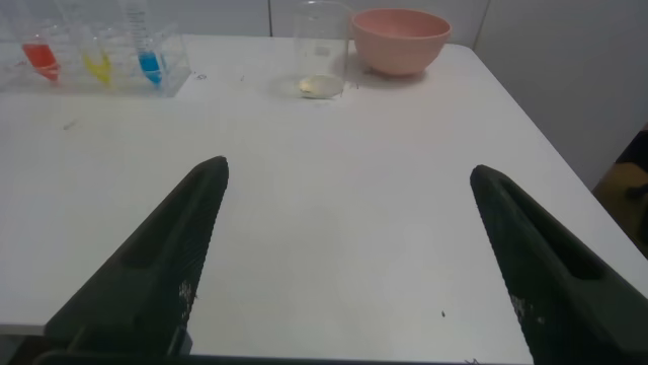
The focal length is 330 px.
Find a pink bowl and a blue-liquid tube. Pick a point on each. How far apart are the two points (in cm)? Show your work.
Pink bowl: pixel (412, 45), depth ~ 44.3 cm
Blue-liquid tube: pixel (143, 34), depth ~ 40.9 cm
Gap across the image ~ 34.7 cm
Depth gap = 44.3 - 40.9 = 3.4 cm
Distance = sqrt(gap across the image**2 + depth gap**2) = sqrt(34.7**2 + 3.4**2) = 34.9 cm
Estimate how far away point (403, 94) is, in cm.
47.5
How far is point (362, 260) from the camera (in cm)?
26.2
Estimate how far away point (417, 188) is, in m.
0.33
